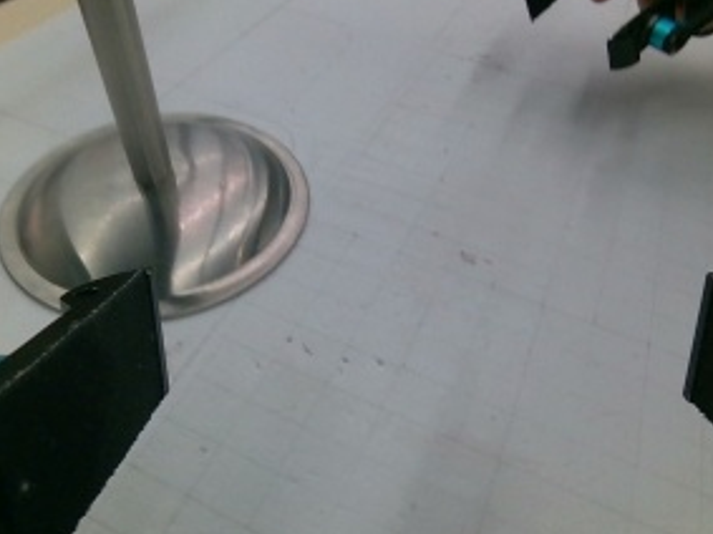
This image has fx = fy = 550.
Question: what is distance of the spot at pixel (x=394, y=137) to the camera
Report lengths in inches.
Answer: Estimated at 12.9 inches.

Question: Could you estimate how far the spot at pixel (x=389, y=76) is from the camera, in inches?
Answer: That's 14.6 inches.

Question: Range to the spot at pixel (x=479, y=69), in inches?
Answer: Approximately 15.2 inches.

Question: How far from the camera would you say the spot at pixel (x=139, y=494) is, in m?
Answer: 0.187 metres from the camera.

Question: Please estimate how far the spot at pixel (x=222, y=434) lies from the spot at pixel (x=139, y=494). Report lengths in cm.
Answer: Roughly 3.3 centimetres.

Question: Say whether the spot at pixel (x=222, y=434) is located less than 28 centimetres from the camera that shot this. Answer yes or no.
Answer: yes

